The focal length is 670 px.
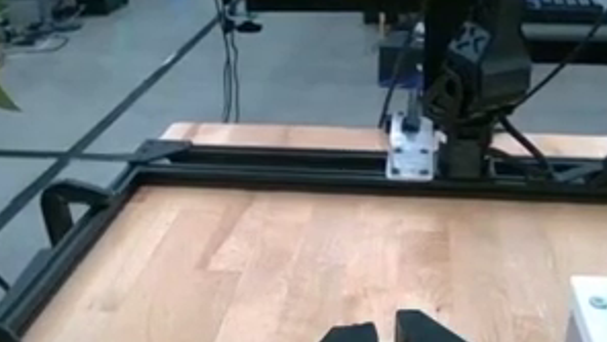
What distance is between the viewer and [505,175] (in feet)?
2.337

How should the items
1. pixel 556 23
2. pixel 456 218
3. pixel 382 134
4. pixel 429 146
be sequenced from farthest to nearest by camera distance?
pixel 556 23 > pixel 382 134 > pixel 429 146 > pixel 456 218

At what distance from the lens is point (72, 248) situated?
62.7 centimetres

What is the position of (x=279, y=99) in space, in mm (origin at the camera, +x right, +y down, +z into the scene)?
(-109, -332, 3166)

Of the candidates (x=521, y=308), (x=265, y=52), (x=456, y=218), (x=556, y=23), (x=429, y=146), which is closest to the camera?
(x=521, y=308)

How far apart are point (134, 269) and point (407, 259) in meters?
0.255

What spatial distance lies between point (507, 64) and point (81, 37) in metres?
4.430

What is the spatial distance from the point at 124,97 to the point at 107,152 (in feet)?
2.255

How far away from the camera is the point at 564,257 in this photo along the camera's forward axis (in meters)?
0.605

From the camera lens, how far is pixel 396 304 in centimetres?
55.4

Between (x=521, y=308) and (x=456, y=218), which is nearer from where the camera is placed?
(x=521, y=308)

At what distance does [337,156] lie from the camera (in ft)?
2.568

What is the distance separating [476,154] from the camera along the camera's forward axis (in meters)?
0.700

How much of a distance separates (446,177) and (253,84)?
2.705 meters

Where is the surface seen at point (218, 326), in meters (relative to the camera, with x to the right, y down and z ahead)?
(-0.070, 0.128, 0.539)

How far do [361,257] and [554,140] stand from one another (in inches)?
13.25

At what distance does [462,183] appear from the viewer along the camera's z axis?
2.320ft

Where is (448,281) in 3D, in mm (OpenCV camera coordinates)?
(128, 99, 581)

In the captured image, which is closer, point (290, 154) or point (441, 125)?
point (441, 125)

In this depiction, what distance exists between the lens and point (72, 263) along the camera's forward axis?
0.620 metres

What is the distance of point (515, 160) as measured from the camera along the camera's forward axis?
0.721 meters

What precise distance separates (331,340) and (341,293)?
0.488m

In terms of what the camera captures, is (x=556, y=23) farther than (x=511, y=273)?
Yes
